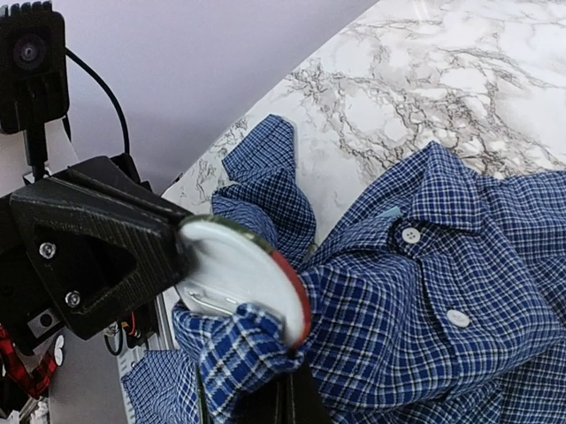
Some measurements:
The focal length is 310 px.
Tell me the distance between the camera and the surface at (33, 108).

9.2 cm

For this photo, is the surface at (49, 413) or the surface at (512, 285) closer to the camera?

The surface at (512, 285)

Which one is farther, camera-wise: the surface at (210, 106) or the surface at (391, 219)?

The surface at (210, 106)

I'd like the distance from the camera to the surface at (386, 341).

11.8 cm

